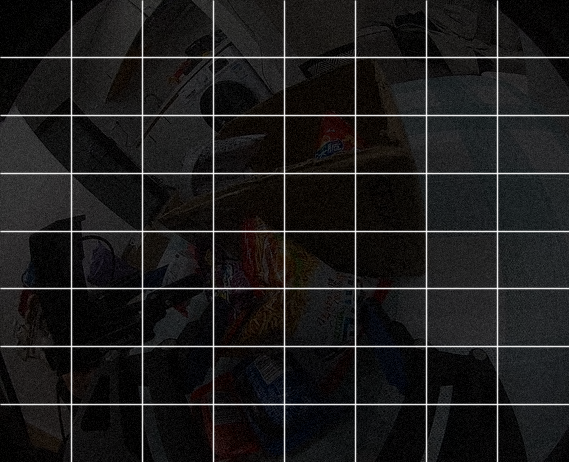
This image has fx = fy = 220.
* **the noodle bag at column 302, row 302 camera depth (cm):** 9.9
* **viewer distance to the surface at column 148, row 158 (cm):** 240.4
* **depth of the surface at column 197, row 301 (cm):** 28.8
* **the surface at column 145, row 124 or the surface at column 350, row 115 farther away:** surface at column 145, row 124
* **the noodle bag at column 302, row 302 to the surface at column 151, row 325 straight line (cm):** 14.8
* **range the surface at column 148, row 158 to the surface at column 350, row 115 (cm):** 323.7
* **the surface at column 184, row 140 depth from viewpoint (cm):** 207.4
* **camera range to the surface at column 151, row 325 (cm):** 15.4
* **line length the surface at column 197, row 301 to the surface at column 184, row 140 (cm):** 246.9
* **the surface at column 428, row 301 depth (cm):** 12.7
